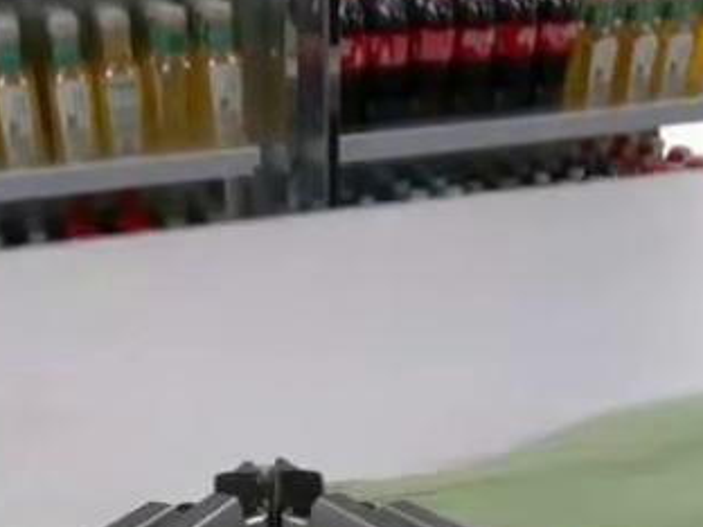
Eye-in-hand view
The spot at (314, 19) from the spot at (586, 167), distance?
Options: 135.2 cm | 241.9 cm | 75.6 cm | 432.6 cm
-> 75.6 cm
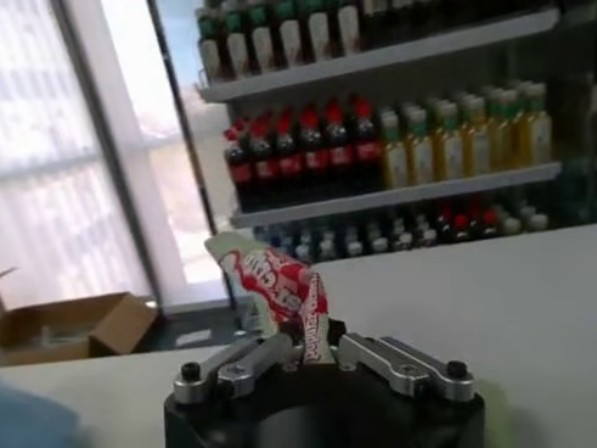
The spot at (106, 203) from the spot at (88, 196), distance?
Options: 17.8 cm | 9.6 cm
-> 9.6 cm
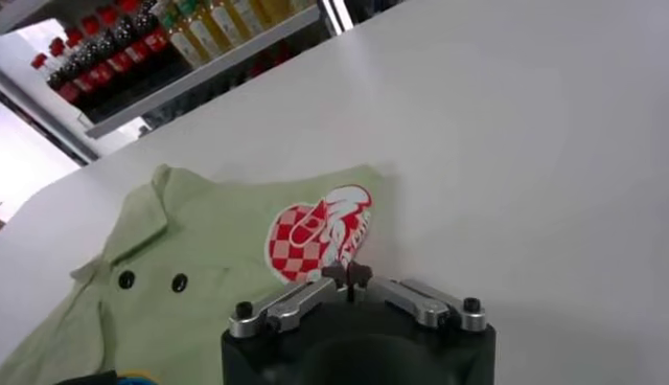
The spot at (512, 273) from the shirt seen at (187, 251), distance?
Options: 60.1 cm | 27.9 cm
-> 27.9 cm
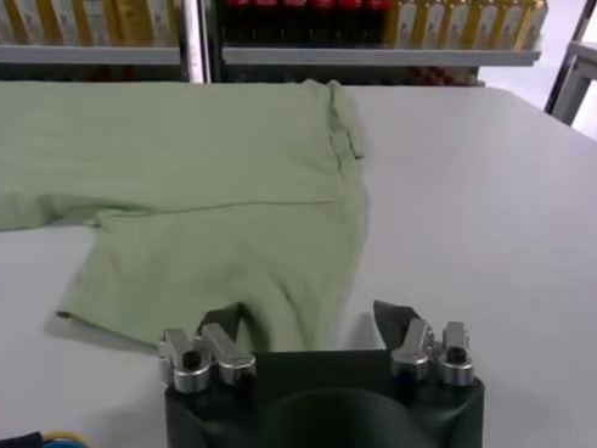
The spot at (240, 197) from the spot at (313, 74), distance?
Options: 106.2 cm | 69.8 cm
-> 106.2 cm
